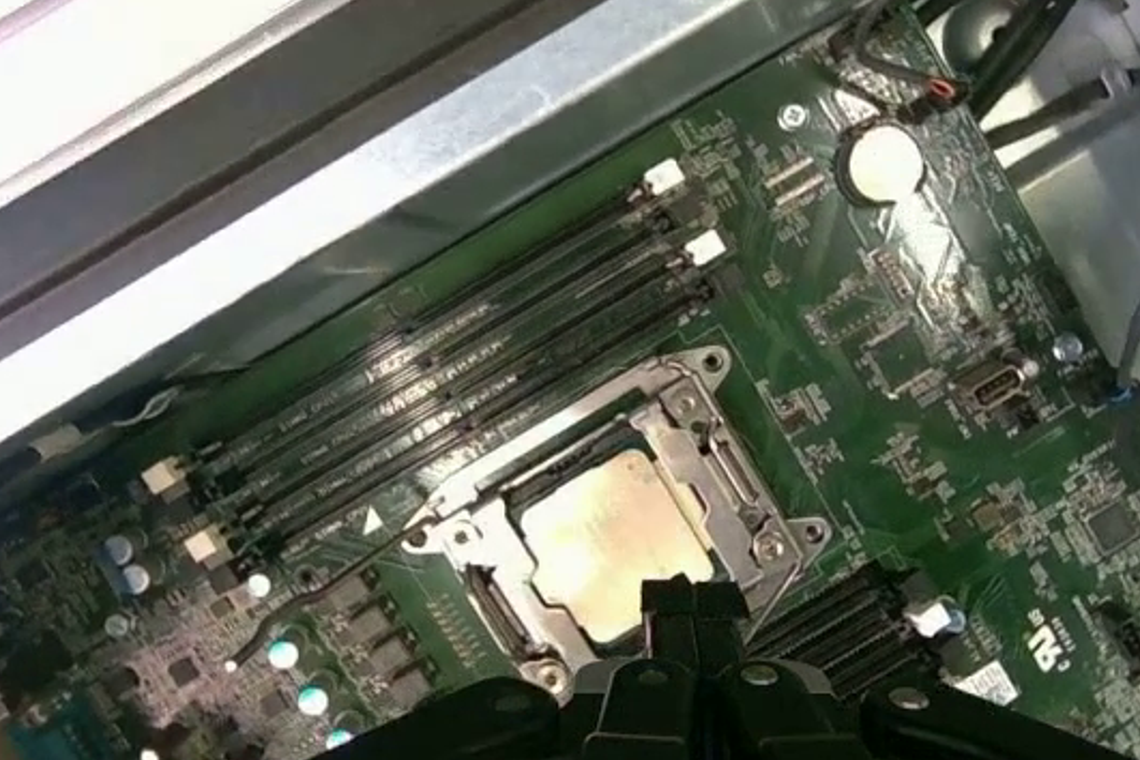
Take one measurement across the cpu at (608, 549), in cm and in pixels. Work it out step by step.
Physical size ≈ 4.4 cm
Endpoints: (542, 594), (676, 505)
Size in the image = √((676 − 542)² + (594 − 505)²) = 161 px
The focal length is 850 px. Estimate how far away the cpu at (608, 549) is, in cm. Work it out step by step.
Depth = focal length × physical size ÷ size in the image = 850 × 4.4 ÷ 161 = 23.2 cm
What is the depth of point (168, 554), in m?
0.234
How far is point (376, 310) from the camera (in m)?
0.231
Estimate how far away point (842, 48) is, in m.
0.231
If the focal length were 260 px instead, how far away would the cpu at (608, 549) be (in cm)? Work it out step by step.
Depth = focal length × physical size ÷ size in the image = 260 × 4.4 ÷ 161 = 7.1 cm
